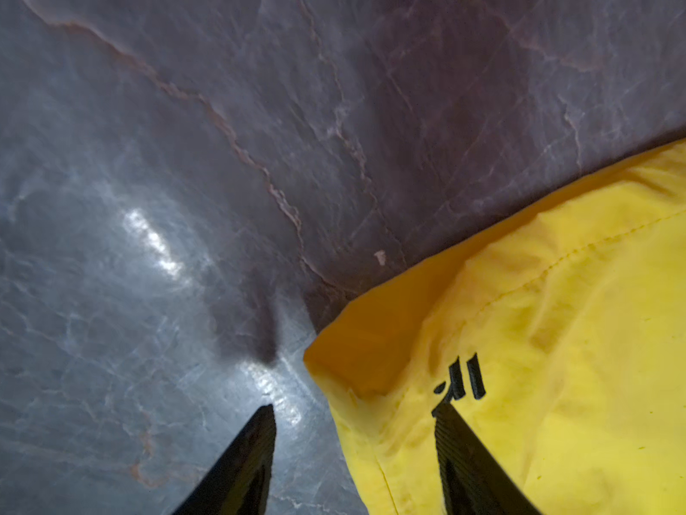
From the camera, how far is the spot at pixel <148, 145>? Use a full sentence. The camera sees the spot at pixel <148, 145> at a depth of 0.08 m.
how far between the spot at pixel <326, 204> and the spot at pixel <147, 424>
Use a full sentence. The direct distance between the spot at pixel <326, 204> and the spot at pixel <147, 424> works out to 0.10 m.
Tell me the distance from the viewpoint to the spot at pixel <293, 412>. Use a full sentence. Measured from the camera, the spot at pixel <293, 412> is 0.12 m away.
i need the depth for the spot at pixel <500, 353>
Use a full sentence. The distance between the lens and the spot at pixel <500, 353> is 0.12 m.
